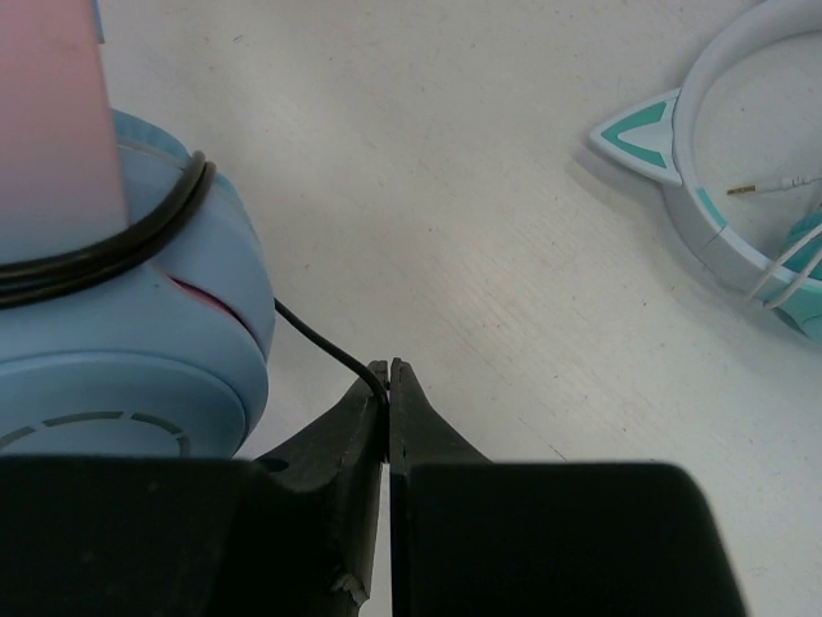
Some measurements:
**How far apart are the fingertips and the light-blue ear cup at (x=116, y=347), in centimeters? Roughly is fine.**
7 centimeters away.

